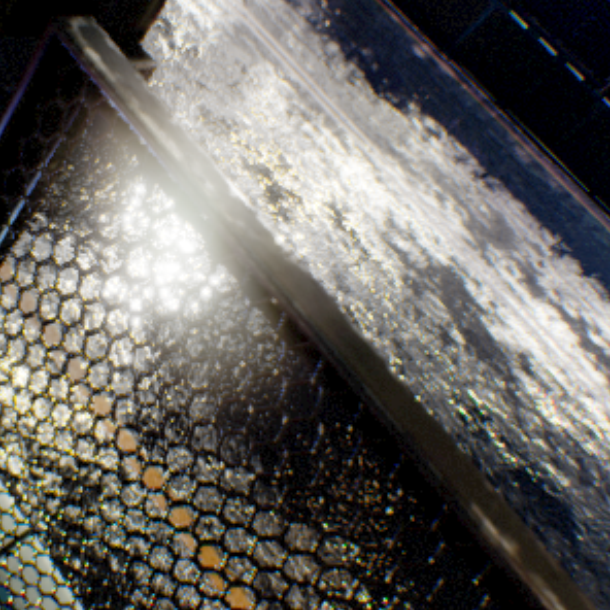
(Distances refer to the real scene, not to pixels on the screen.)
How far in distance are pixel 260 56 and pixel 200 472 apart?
5935mm

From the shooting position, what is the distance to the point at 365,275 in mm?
6541

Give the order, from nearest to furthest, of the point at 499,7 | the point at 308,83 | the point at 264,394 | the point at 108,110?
the point at 108,110 → the point at 264,394 → the point at 308,83 → the point at 499,7

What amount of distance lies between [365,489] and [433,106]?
8.42m

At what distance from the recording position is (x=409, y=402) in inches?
29.6

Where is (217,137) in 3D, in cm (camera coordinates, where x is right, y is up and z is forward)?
(-87, 165, 625)

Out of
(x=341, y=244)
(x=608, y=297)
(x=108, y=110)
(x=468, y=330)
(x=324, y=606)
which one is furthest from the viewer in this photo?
(x=608, y=297)

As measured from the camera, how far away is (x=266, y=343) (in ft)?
16.2

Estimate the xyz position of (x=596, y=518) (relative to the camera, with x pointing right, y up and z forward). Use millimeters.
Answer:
(2438, -1818, 6640)

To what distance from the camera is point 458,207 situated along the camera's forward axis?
30.5 feet

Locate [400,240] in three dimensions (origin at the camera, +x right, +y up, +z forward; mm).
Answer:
(967, 744, 7517)

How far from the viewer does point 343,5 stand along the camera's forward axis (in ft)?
39.5

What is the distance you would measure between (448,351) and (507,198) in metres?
5.01

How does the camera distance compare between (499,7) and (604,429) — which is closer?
(604,429)

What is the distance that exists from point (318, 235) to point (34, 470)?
152 inches

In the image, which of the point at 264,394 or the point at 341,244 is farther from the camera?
the point at 341,244

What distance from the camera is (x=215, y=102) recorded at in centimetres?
665

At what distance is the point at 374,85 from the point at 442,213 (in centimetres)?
273

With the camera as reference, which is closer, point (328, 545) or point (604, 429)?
point (328, 545)

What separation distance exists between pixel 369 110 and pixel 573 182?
6.41m

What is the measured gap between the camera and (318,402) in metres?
0.79

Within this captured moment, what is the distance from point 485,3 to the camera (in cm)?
1385

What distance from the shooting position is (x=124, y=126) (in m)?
0.80
